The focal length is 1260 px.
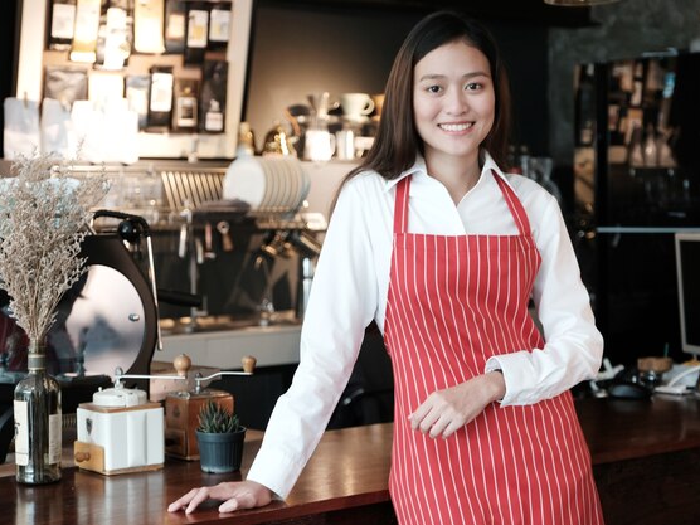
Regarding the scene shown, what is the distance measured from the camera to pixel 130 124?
5.44 metres

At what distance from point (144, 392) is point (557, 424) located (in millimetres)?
800

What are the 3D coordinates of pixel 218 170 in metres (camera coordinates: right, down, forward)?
(-0.61, -0.43, 5.86)

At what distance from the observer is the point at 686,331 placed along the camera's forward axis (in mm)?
3807

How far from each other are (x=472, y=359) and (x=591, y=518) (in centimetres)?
35

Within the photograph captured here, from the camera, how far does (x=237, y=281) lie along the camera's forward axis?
6.13 metres

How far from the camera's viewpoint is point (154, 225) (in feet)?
18.0

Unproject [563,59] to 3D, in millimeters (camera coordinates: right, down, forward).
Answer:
(1272, -1209, 7554)

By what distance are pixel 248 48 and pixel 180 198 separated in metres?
0.80

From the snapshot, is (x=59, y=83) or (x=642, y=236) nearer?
(x=59, y=83)

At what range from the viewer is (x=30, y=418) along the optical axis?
2.27m

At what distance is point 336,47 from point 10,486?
4.55m

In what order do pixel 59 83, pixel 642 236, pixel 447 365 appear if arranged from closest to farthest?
pixel 447 365
pixel 59 83
pixel 642 236

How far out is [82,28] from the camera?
534cm

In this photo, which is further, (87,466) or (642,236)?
(642,236)

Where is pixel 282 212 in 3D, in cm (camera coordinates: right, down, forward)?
(-31, -23, 585)

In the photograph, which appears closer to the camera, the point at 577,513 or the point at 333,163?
the point at 577,513

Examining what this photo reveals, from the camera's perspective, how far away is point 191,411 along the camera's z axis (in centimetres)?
249

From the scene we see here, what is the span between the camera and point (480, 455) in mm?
2064

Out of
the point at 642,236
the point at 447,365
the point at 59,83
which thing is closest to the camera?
the point at 447,365

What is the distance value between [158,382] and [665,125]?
14.2ft

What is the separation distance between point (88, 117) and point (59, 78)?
21cm

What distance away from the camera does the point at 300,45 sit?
6.34 meters
